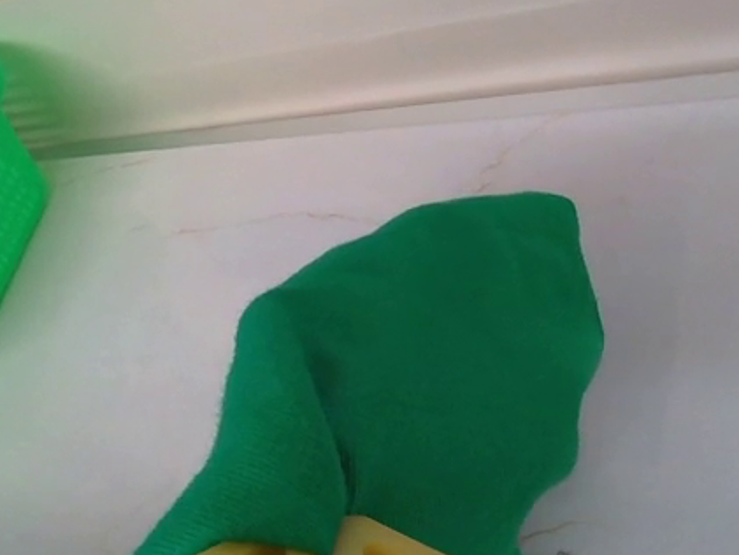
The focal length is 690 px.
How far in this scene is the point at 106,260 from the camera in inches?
16.83

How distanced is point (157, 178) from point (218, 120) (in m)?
0.061

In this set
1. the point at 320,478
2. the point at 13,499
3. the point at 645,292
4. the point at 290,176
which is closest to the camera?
the point at 320,478

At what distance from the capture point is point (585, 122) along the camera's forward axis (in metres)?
0.368

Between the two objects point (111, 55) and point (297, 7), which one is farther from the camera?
point (111, 55)

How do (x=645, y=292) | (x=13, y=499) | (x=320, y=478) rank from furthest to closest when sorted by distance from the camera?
(x=13, y=499) → (x=645, y=292) → (x=320, y=478)

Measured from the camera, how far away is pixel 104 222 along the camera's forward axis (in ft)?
1.469

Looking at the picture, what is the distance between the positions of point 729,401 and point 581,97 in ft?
0.589

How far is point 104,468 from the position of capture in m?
0.345

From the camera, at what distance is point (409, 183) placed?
382 mm

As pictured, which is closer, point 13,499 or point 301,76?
point 13,499

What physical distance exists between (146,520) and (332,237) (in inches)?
6.85

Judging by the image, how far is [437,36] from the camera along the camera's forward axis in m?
0.390

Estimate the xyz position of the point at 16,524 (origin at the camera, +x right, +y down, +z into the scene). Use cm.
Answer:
(-18.6, 13.0, 34.4)

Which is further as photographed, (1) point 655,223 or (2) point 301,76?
(2) point 301,76

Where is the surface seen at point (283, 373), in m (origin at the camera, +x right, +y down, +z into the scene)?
(-0.013, 0.014, 0.100)

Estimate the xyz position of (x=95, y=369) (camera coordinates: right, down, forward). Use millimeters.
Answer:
(-157, 53, 383)

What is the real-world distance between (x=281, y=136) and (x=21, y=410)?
0.754 feet

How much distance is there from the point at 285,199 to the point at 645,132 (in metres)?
0.194

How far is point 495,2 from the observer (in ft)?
1.199

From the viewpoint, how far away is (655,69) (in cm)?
37.4

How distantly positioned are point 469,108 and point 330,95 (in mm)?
92

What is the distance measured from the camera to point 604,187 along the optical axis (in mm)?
344
